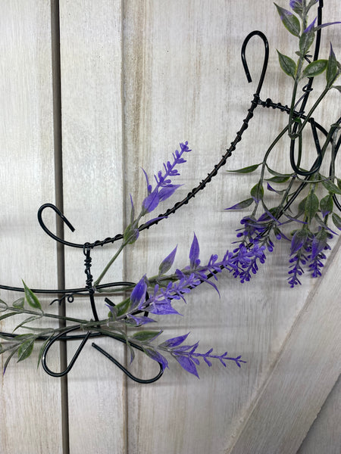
What's the z-distance of the purple flower bud at column 139, row 293 from the camera? Answer in a sentence.
Seen from the camera, the purple flower bud at column 139, row 293 lies at a depth of 47.6 cm.
What's the z-distance of the lavender sprig at column 150, row 202 from the camera? Answer in a sentence.
Seen from the camera, the lavender sprig at column 150, row 202 lies at a depth of 50.0 cm.
What's the z-distance of the surface at column 30, row 109 from the camera? Answer in a sentence.
Seen from the camera, the surface at column 30, row 109 lies at a depth of 53.3 cm.
What's the z-distance of the thin green stem at column 110, row 264 from the camera? Answer in a sentence.
Seen from the camera, the thin green stem at column 110, row 264 lies at a depth of 51.5 cm.
What's the z-distance of the surface at column 54, row 148 from the camera? Answer in a sentence.
Seen from the camera, the surface at column 54, row 148 lies at a depth of 53.9 cm.
